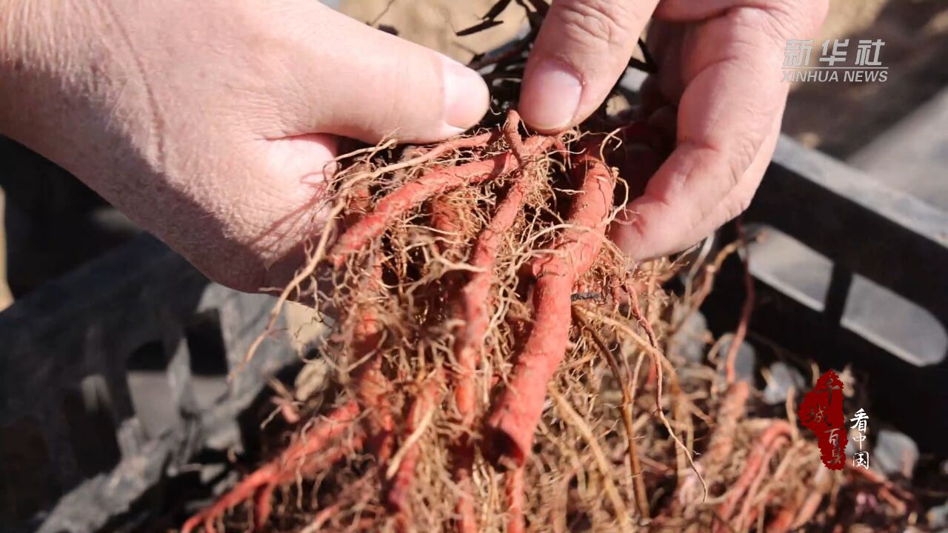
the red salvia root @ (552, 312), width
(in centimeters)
Looks like 1.2 centimeters.

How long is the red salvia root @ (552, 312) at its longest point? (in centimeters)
Roughly 10.5 centimeters at its longest.

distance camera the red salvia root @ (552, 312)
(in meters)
Looks like 0.335 meters.

